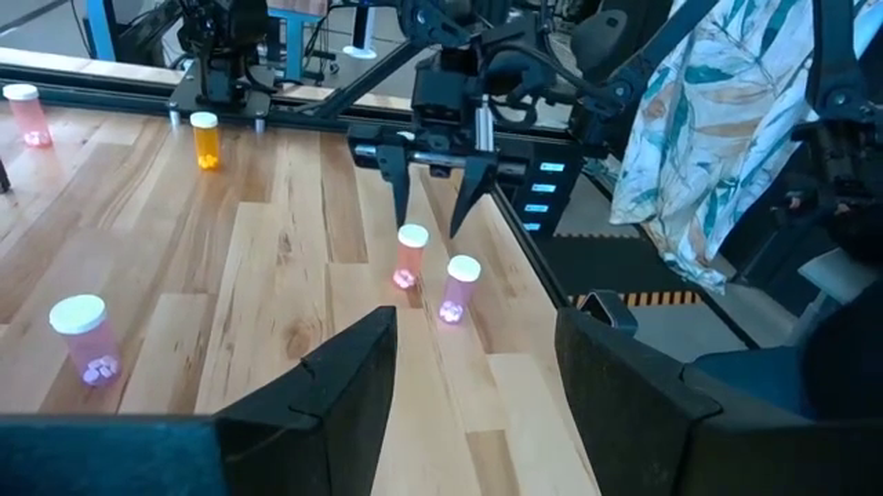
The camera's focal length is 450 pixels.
Prompt: Viewing this image upside down (turned, not mirrored), which side of the light pink bottle seen at (77, 316) is the deep pink bottle seen at (464, 267) on, left or right?
(a) right
(b) left
Response: (b) left

Prompt: Held up as a printed transparency and seen from its printed side, which side of the light pink bottle seen at (77, 316) would the deep pink bottle seen at (464, 267) be on, right or left?
(a) left
(b) right
Response: (b) right

